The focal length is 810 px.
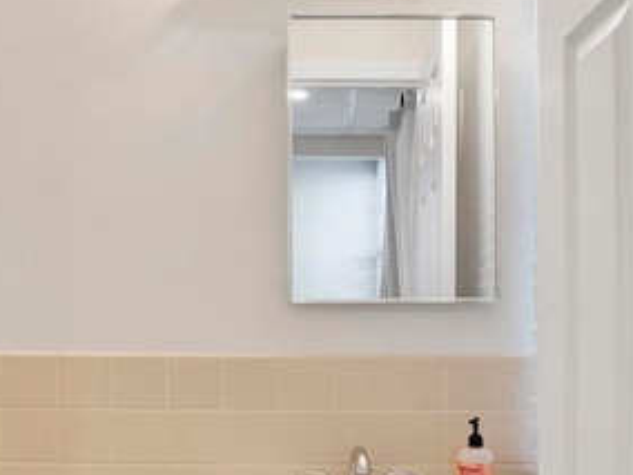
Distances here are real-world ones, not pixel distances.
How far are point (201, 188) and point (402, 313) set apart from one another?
50 cm

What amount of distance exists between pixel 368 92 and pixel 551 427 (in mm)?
977

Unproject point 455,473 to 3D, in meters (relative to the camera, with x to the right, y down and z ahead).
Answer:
(0.29, 0.49, 1.65)

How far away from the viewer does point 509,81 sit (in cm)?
177

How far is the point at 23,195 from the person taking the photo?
1.71 meters

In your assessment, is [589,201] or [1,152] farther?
[1,152]

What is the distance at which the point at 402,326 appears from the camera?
1708 millimetres

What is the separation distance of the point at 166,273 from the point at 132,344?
17cm

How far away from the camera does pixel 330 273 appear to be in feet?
5.60

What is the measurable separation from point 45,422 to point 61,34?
81 cm

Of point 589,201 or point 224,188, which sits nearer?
point 589,201

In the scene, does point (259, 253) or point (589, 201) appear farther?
point (259, 253)

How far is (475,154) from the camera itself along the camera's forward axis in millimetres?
1739

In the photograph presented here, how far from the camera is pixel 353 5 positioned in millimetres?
1770

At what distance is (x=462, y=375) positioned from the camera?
1.69 metres

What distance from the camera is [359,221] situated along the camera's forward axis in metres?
1.72

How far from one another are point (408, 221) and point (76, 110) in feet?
2.42

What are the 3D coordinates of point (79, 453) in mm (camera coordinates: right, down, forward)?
(-497, 453, 1658)

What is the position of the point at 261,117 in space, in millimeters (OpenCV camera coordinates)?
(-115, -250, 1741)

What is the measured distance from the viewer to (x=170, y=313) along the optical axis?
1.69 metres

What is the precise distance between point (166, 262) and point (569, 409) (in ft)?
3.34
